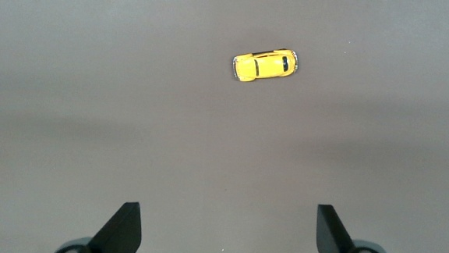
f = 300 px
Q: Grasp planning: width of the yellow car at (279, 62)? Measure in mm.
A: Approximately 48 mm
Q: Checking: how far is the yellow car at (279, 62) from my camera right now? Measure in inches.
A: Approximately 20.3 in
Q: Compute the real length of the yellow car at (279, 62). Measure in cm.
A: Approximately 11.4 cm
